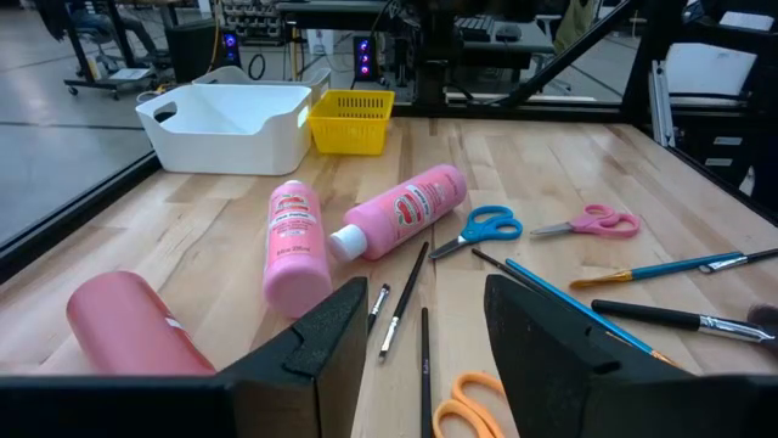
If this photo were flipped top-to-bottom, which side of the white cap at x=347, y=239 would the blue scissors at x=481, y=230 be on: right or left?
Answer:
Right
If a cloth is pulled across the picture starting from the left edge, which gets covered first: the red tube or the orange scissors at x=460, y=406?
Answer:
The red tube
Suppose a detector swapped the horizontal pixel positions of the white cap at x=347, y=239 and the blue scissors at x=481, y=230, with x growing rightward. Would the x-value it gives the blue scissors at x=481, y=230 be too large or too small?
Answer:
Too small
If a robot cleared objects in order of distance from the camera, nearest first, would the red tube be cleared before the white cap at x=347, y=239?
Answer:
Yes
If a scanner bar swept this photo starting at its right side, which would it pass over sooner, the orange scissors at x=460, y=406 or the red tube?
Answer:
The orange scissors
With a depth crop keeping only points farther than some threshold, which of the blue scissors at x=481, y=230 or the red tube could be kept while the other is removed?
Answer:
The blue scissors
